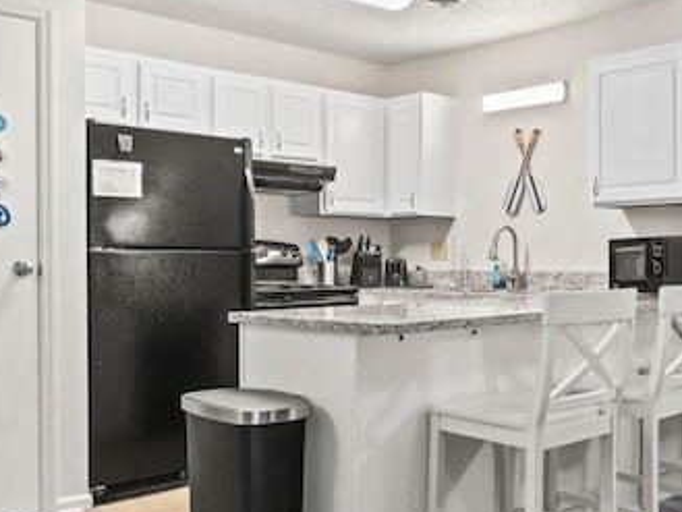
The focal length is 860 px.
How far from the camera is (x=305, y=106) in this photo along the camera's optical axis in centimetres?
542

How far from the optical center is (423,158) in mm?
5543

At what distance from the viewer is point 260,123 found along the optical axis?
5.21 m

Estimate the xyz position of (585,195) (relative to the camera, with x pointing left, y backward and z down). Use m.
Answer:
(-1.42, -4.86, -0.35)

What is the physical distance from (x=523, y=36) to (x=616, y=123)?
1.18m

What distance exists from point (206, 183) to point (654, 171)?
7.17ft

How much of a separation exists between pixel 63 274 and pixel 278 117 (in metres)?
1.96

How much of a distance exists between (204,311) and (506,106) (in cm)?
229

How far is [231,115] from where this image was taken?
201 inches

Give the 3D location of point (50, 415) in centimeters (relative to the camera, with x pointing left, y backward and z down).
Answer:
(120, -370, 67)

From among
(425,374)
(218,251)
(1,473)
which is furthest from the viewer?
(218,251)

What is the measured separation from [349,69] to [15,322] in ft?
10.5

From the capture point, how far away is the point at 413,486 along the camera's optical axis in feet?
8.71

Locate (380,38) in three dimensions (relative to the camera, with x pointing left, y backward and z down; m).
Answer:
(-0.25, -5.42, -1.36)

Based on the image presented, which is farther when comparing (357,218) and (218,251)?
(357,218)

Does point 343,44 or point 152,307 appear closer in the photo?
point 152,307

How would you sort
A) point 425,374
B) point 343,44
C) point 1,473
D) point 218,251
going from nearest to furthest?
point 425,374 < point 1,473 < point 218,251 < point 343,44

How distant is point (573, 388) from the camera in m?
2.69

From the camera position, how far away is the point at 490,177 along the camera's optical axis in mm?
5446

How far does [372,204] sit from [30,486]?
284cm

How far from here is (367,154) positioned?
5709 mm

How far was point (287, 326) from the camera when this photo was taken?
9.01 ft

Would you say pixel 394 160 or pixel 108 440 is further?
pixel 394 160
